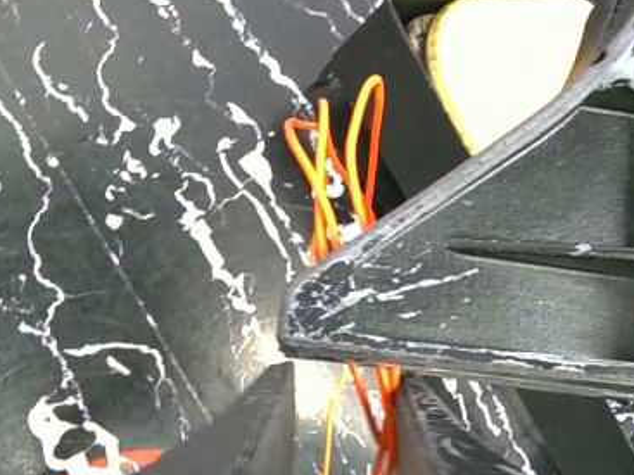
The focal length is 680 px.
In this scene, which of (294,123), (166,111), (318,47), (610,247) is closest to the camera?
(610,247)

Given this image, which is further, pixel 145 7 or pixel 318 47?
pixel 318 47

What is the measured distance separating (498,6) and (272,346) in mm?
234

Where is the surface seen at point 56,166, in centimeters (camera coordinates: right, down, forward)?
(-11.3, -3.0, 30.2)

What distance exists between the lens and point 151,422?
0.281 m

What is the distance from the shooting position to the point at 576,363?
0.377 feet

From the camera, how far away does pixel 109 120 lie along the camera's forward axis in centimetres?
32.2

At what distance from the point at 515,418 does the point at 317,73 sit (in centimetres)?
22.8

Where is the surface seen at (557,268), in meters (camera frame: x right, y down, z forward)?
(0.046, 0.006, 0.125)

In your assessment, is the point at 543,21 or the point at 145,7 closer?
the point at 145,7

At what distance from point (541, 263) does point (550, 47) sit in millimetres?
322

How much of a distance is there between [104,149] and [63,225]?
4.2 centimetres

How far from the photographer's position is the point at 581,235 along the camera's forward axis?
0.128m

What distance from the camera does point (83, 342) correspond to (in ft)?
0.920

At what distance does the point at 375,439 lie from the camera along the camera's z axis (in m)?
0.323

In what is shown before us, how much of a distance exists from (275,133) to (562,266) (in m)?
0.255

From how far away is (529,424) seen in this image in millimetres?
377

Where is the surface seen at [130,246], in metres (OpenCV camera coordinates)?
(-0.082, 0.004, 0.305)

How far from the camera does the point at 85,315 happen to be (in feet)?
0.935

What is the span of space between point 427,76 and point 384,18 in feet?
0.114

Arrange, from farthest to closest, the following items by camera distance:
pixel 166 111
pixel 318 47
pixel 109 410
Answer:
1. pixel 318 47
2. pixel 166 111
3. pixel 109 410

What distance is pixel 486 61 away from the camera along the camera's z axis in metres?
0.367
